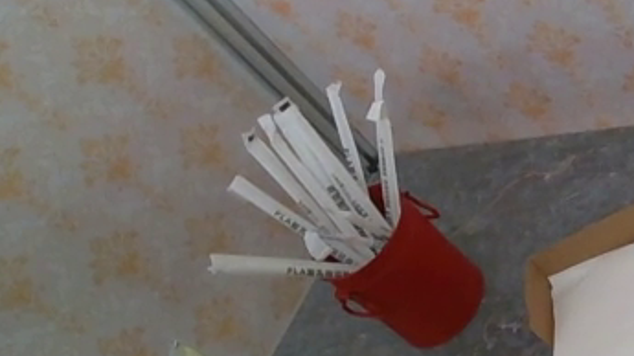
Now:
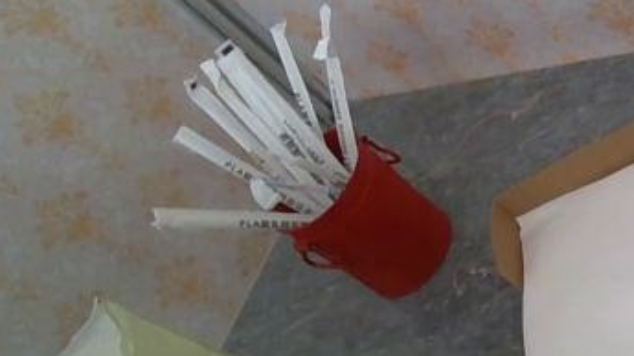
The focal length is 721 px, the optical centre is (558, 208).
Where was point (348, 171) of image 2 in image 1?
[390, 225]
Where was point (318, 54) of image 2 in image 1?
[371, 115]
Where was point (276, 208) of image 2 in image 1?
[326, 259]
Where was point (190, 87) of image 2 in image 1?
[247, 139]
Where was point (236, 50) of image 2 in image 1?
[292, 107]
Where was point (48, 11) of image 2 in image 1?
[117, 62]
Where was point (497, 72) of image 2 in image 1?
[531, 134]
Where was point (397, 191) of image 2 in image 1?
[435, 246]
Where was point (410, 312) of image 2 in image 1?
out of view
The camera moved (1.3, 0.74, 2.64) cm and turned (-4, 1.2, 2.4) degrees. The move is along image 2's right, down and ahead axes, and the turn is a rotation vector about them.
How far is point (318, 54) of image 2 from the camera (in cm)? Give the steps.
In image 1: (371, 115)
Lens distortion: small
Without the rotation = (371, 115) rotated by (4, -1.2, -2.4) degrees = (348, 71)
Parallax in x = 348 − 318 = 30 px
Pixels from centre = 348 − 558 = -210 px
Depth = (focal length × move right − pixels from centre × move ahead) ÷ parallax = (721 × 1.3 − (-210) × 2.64) ÷ 30 = (937.3 − (-554.4)) ÷ 30 = 1491.7 ÷ 30 = 49.7 cm
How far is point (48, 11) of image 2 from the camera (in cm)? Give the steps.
In image 1: (117, 62)
Lens distortion: too large to triangulate
Estimated depth ≈ 64.9 cm
